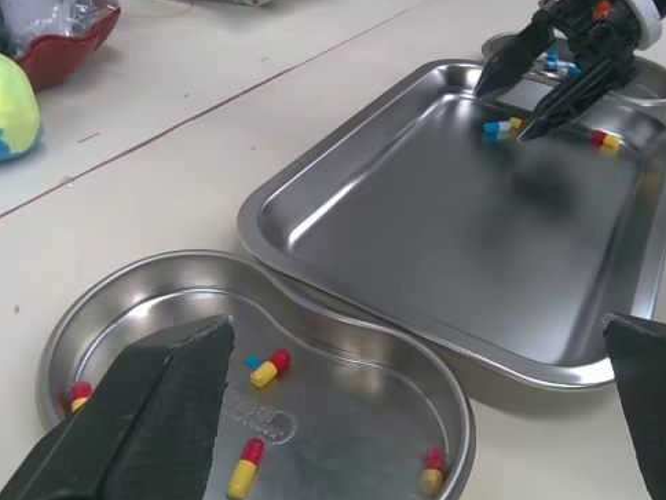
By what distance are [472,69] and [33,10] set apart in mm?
332

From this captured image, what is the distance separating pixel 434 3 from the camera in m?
0.65

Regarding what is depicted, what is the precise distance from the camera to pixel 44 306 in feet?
0.86

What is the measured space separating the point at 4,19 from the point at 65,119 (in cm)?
7.7

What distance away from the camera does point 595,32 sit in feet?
1.17

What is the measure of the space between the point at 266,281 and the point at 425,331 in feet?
0.27

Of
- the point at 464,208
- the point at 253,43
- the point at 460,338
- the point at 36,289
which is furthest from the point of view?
the point at 253,43

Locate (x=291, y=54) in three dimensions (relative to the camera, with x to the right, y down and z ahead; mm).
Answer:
(-37, -177, 510)

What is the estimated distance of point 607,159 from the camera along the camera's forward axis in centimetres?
39.0

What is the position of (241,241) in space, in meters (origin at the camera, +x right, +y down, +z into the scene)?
(-0.045, -0.003, 0.275)

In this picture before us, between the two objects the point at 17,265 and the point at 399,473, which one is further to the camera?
the point at 17,265

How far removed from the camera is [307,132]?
0.40 m

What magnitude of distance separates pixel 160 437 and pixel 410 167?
0.32 m

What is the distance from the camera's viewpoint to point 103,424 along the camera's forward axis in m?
0.06

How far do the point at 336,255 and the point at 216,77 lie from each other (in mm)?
243

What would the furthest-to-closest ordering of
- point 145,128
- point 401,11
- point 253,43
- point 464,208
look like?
point 401,11
point 253,43
point 145,128
point 464,208

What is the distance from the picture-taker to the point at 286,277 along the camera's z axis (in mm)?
261

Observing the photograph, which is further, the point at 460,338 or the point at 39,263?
the point at 39,263

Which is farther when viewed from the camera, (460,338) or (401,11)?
(401,11)

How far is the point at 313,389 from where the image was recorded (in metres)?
0.23

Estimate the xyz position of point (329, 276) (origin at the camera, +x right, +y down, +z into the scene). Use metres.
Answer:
(-0.001, 0.013, 0.256)

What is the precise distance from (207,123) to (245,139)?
38mm

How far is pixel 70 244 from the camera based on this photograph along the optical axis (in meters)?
0.30
